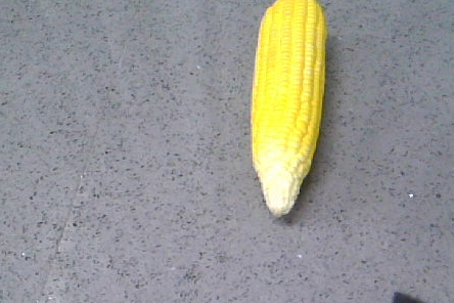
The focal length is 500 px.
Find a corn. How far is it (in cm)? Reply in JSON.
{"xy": [289, 66], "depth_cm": 33.3}
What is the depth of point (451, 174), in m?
0.337
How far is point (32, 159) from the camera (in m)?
0.349
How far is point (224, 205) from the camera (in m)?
0.326
